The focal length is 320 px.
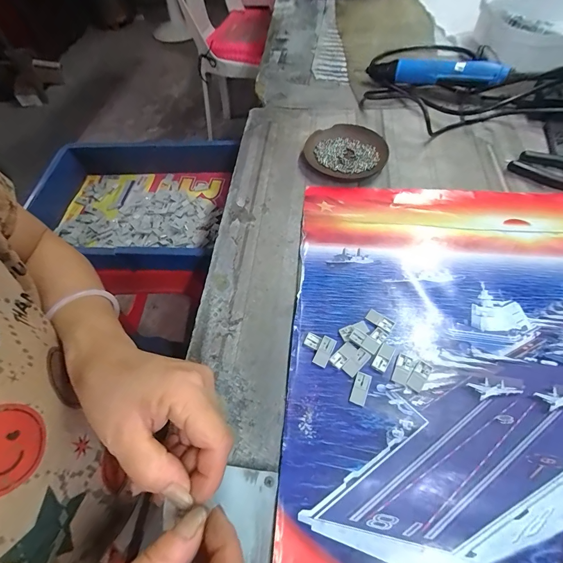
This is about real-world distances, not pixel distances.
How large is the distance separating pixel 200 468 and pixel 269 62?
716 mm

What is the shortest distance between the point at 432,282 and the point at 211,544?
30.4cm

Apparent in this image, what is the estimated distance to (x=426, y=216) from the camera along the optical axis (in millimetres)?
399

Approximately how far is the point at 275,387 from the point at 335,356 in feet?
0.206

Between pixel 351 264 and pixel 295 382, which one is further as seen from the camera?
pixel 351 264

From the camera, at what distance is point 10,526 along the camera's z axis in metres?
0.178

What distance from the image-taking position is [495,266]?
356mm

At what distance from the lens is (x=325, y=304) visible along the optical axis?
341 mm

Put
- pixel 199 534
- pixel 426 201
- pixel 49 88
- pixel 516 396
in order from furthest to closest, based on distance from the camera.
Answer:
pixel 49 88 > pixel 426 201 > pixel 516 396 > pixel 199 534

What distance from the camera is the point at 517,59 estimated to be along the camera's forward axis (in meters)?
0.520

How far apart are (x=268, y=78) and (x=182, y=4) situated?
30.87 inches

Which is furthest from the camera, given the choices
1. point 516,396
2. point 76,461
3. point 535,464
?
point 516,396

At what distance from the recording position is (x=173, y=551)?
161 mm

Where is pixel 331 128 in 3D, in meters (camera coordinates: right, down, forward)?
(0.077, -0.235, 0.493)

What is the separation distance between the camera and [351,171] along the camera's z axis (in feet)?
1.453

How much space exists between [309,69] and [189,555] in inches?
28.75

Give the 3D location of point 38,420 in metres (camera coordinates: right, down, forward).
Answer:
(-0.151, 0.086, 0.200)

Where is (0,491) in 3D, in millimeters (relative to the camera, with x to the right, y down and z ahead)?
(-154, 116, 177)

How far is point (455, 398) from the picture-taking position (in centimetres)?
28.6

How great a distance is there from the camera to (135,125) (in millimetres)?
1820

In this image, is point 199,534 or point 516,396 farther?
point 516,396

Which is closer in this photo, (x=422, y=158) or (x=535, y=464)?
(x=535, y=464)

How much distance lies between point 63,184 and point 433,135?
0.748 meters
